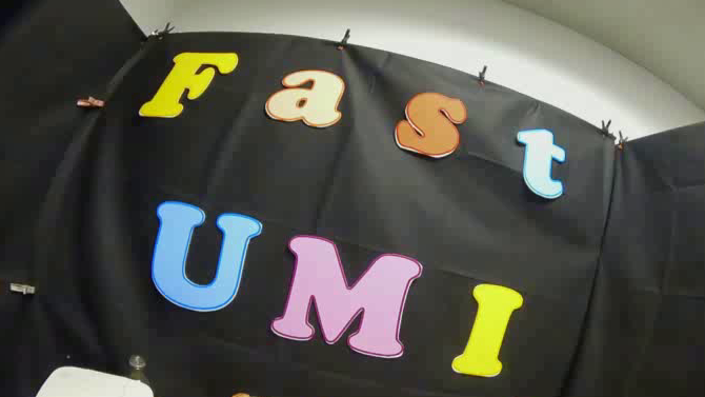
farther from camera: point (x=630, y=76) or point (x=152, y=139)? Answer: Point (x=630, y=76), it's more distant.
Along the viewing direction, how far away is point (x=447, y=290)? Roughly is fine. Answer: Looks like 86 cm.
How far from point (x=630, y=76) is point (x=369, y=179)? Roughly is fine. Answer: I get 251 cm.
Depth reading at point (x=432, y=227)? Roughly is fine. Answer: It's about 93 cm away.
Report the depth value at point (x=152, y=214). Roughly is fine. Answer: 91 cm or so.
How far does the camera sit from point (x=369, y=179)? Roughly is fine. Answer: Maybe 97 cm.
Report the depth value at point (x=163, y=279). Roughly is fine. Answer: Point (x=163, y=279) sits about 86 cm away.
